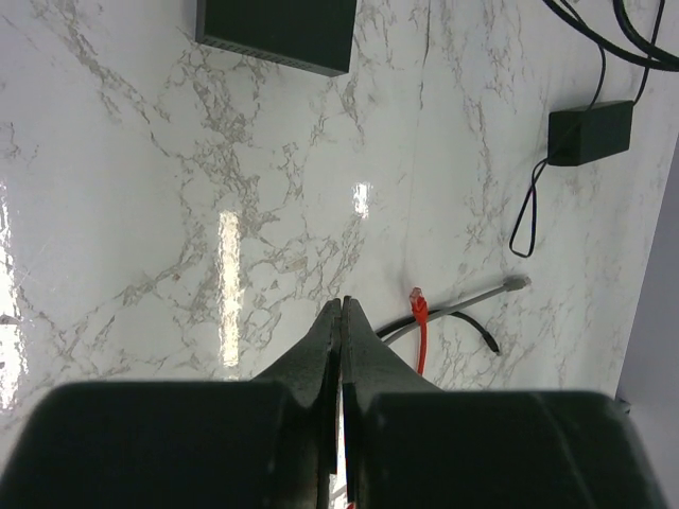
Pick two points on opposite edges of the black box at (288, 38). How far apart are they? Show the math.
True size ~ 10.3 cm
Endpoints: (196, 38), (351, 38)
Apparent size = 351 - 196 = 155 px
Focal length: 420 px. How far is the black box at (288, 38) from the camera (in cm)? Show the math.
Depth = focal length * true size / apparent size = 420 * 10.3 / 155 = 27.9 cm
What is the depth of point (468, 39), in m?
0.372
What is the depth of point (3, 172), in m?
0.225
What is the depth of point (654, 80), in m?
0.554
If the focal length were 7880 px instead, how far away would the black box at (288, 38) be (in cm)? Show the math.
Depth = focal length * true size / apparent size = 7880 * 10.3 / 155 = 523.6 cm
